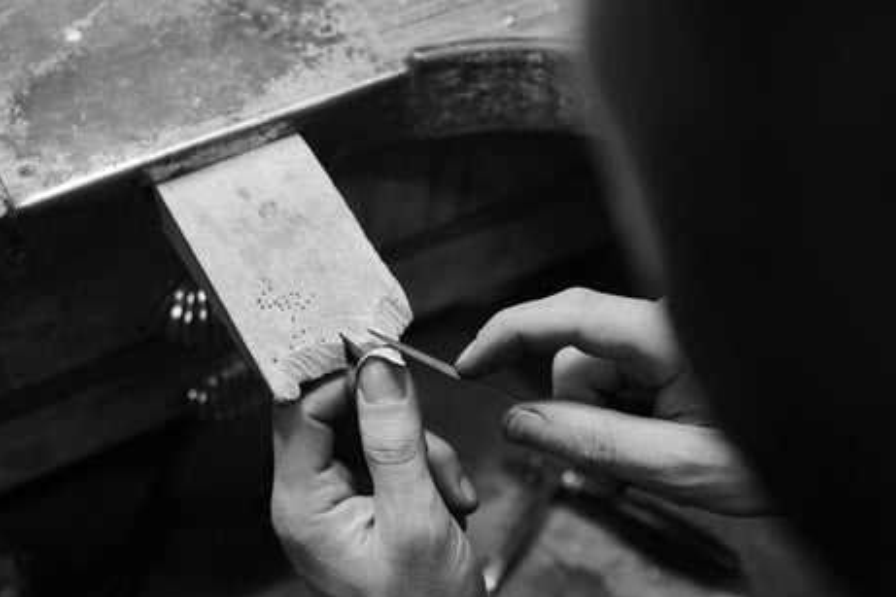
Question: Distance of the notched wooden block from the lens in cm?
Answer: Around 63.2 cm

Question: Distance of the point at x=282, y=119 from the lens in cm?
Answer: Around 66.0 cm

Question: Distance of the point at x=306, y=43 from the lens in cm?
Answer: Around 68.6 cm

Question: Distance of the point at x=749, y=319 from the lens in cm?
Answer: Around 40.9 cm

